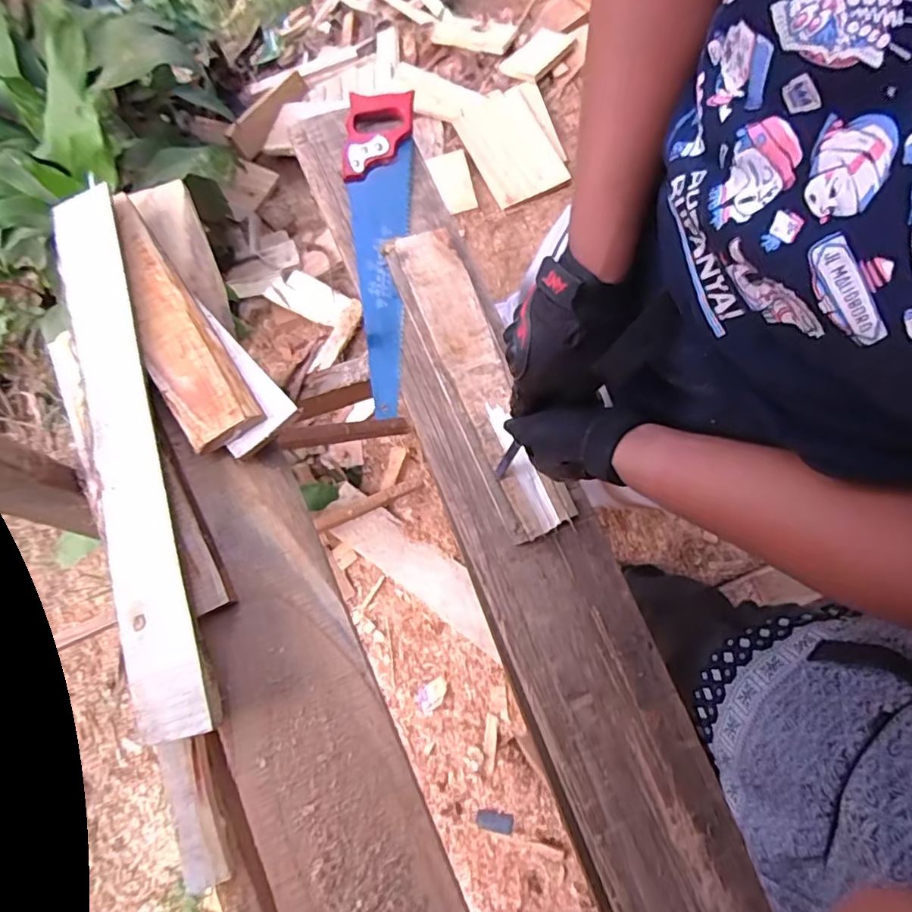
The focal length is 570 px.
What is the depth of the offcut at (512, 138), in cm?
154.8
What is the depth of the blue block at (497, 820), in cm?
121.5
